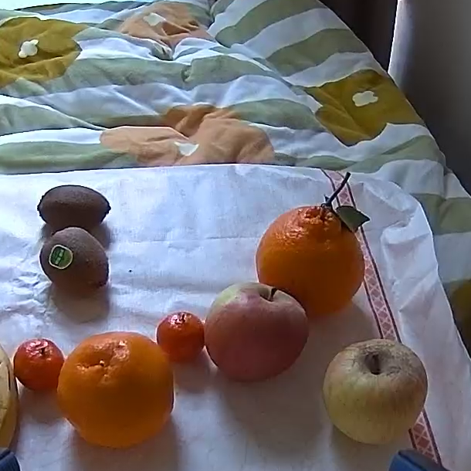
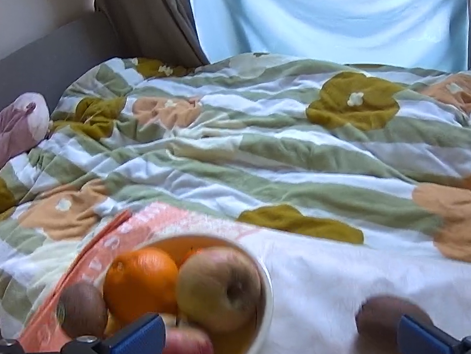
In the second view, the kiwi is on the left.
